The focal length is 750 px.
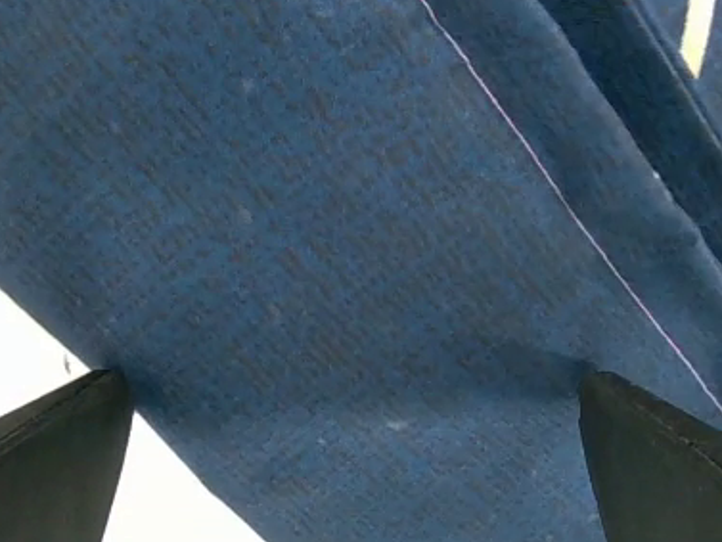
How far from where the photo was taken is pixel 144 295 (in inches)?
5.42

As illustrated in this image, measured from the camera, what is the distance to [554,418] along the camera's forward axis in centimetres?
15.3

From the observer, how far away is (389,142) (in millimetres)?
133

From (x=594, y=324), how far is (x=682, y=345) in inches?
0.83

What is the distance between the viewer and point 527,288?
14.2cm

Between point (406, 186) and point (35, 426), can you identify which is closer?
point (35, 426)

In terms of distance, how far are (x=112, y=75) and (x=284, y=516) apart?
0.094 metres

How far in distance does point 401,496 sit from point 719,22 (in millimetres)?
109

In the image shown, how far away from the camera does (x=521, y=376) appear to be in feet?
0.489

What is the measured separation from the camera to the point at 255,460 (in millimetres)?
152

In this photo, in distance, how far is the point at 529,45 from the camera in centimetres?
12.6

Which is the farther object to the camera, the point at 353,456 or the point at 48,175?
the point at 353,456

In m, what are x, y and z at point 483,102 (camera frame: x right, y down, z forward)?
(0.022, -0.030, 0.132)

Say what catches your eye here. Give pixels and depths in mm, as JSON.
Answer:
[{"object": "mat", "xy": [397, 215], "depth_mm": 137}]

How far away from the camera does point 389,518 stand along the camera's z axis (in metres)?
0.157

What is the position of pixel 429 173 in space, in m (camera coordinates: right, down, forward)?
(0.012, -0.017, 0.135)

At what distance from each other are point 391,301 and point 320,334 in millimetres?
15
